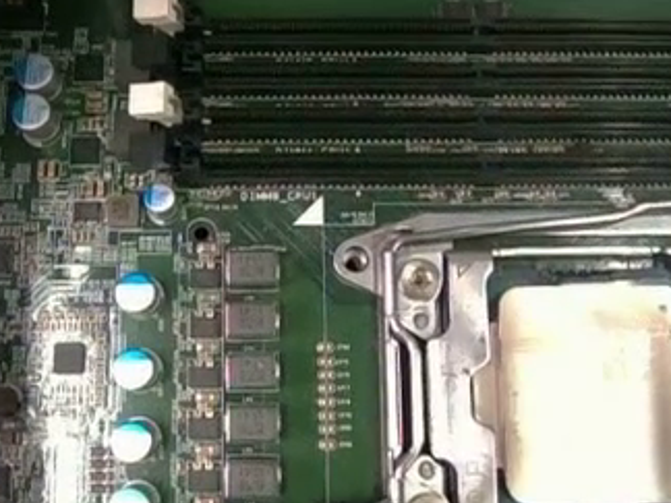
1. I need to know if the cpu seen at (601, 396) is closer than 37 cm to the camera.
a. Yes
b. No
a
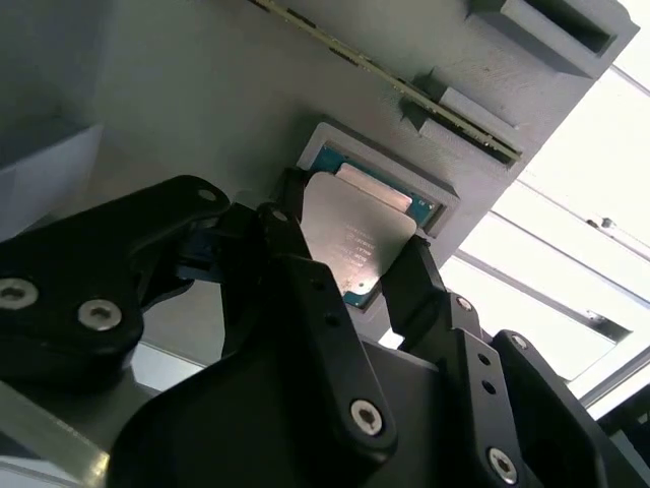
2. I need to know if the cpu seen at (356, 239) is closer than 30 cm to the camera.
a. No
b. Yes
b
